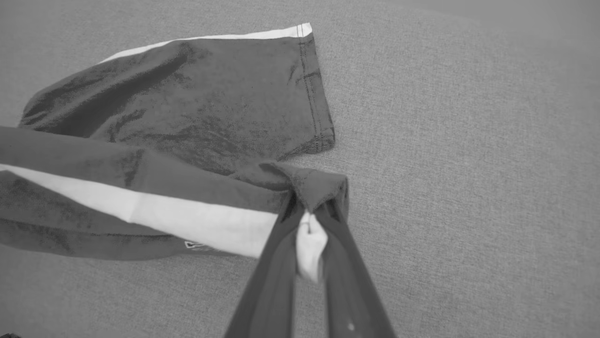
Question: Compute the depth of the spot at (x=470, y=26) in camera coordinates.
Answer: 286 millimeters or so.

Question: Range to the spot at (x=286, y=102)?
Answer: It's roughly 229 millimeters from the lens.

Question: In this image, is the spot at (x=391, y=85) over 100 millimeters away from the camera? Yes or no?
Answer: Yes

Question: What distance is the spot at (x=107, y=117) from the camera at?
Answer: 219 millimeters or so.

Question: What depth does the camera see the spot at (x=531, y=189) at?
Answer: Estimated at 206 millimeters.

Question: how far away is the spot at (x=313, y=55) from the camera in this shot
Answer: Looks like 246 millimeters.

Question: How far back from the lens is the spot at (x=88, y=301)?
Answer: Approximately 188 millimeters.

